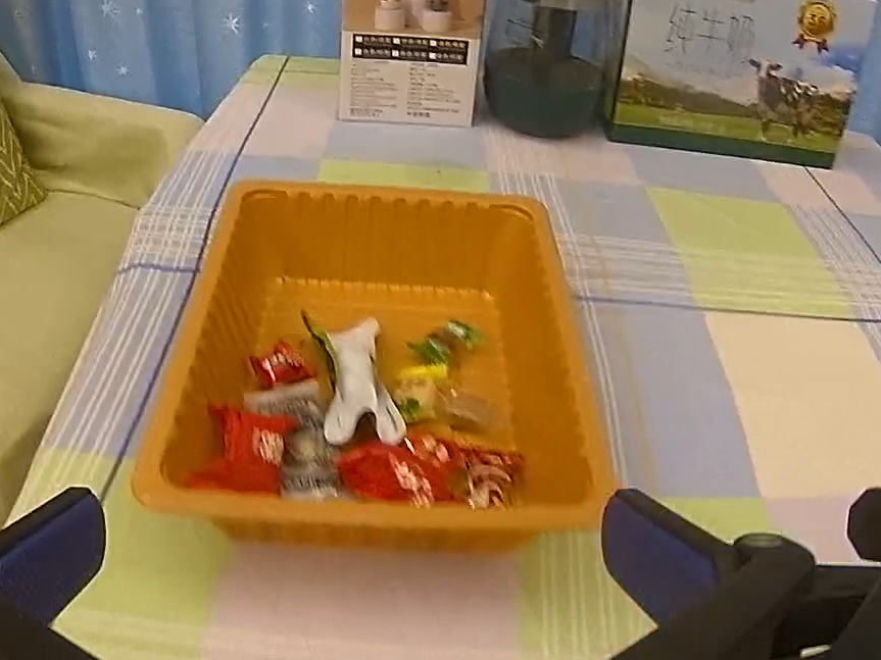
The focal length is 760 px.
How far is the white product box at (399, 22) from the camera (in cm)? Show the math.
Real size ≈ 12.9 cm
Opposite edges: (343, 19), (482, 27)
Apparent size = √((482 - 343)² + (27 - 19)²) = 139 px
Depth = focal length × real size / apparent size = 760 × 12.9 / 139 = 70.5 cm
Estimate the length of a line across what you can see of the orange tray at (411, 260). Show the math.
Real size ≈ 21.2 cm
Opposite edges: (170, 355), (589, 378)
Apparent size = √((589 - 170)² + (378 - 355)²) = 420 px
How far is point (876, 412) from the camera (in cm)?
43.6
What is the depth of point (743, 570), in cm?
8.3
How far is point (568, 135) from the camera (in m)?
0.715
